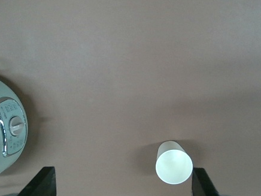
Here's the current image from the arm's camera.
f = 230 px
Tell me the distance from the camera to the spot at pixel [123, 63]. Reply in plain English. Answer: Approximately 0.538 metres.
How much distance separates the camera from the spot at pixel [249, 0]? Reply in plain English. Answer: I'd say 0.497 metres.
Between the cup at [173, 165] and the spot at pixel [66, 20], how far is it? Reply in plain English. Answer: That's roughly 0.397 metres.
